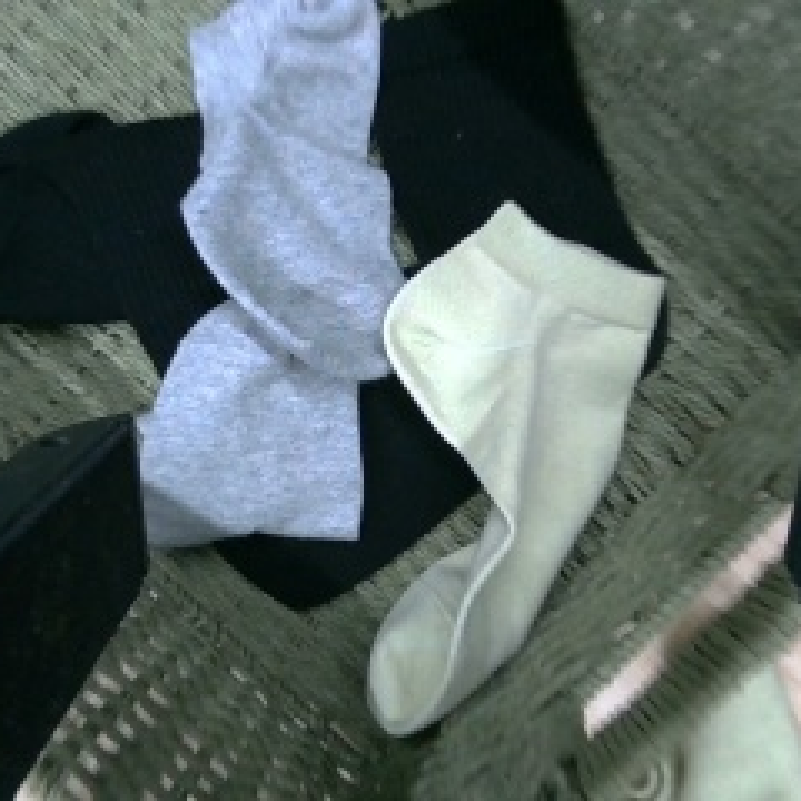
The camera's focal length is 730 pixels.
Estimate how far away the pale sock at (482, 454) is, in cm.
22.8
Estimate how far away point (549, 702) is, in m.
0.200
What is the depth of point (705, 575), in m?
0.194
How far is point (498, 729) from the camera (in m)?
0.210
